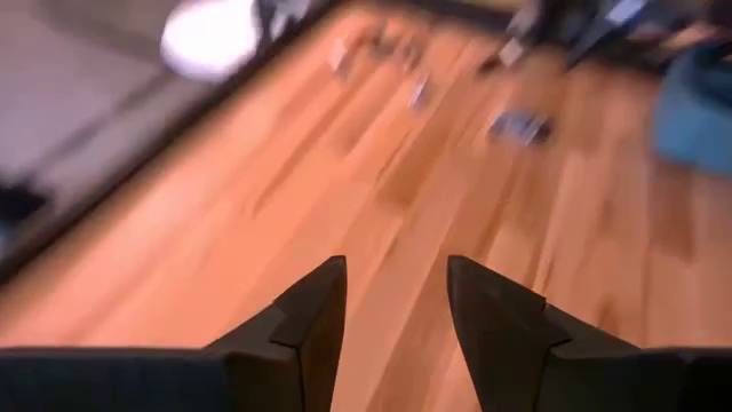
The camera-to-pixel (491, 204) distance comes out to 38.2 centimeters.
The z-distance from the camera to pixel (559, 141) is 43.9 centimeters.
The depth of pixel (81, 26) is 221.3 centimeters.
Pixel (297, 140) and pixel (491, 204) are 22.8 centimeters apart.
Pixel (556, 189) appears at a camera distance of 39.5 centimeters.
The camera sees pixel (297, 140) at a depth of 43.2 centimeters.
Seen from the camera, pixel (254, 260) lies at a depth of 34.0 centimeters.
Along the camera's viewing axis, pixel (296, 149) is 42.5 centimeters out.
